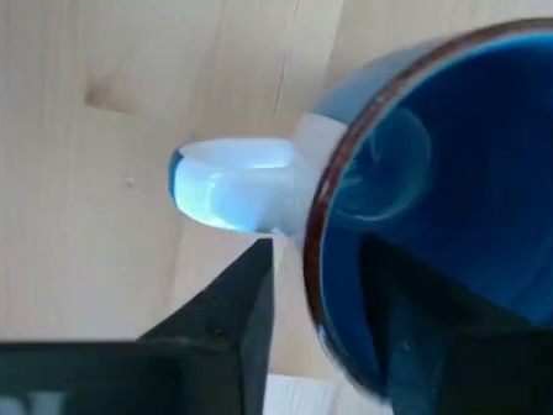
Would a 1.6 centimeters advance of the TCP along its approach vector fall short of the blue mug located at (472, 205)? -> Yes
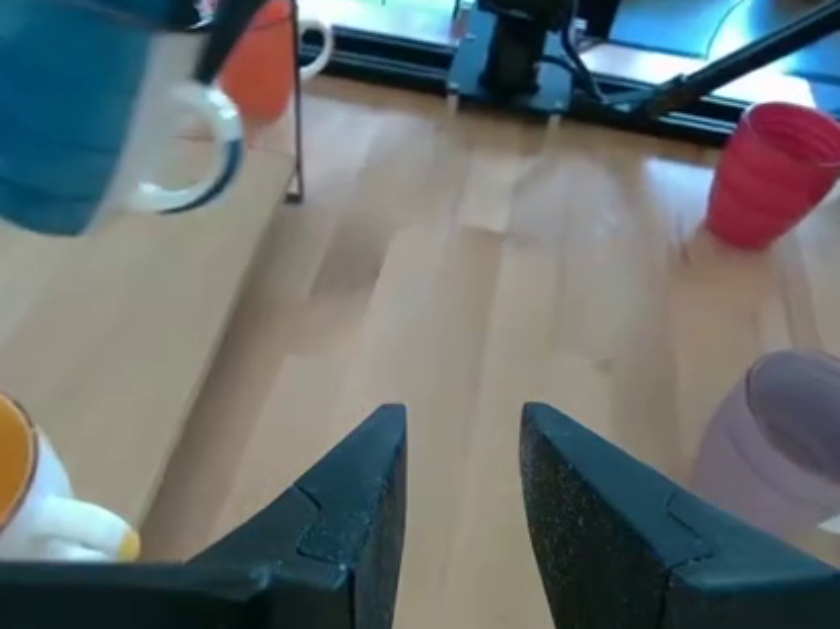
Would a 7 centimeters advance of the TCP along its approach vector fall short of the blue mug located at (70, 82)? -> Yes
